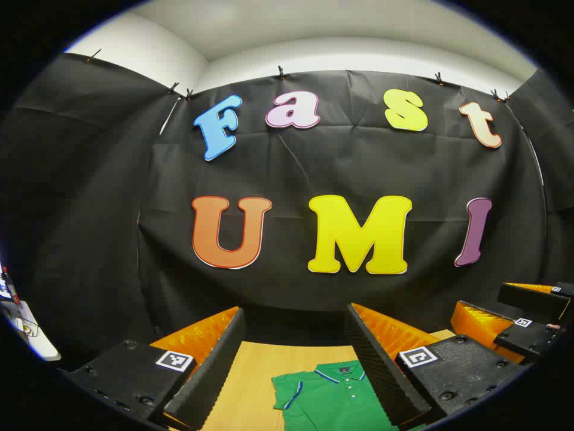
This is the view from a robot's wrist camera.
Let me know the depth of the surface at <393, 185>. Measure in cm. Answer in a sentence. The surface at <393, 185> sits 55.5 cm from the camera.
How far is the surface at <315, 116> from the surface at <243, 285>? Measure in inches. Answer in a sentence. The surface at <243, 285> lies at a distance from the surface at <315, 116> of about 29.1 in.
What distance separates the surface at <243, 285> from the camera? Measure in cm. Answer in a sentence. Looking through the camera, the surface at <243, 285> is about 61.0 cm away.
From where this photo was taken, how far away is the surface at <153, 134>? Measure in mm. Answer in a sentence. The range from the camera to the surface at <153, 134> is 656 mm.
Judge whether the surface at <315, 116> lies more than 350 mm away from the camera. Yes
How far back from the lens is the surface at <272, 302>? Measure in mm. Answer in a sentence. From the lens, the surface at <272, 302> is about 597 mm away.
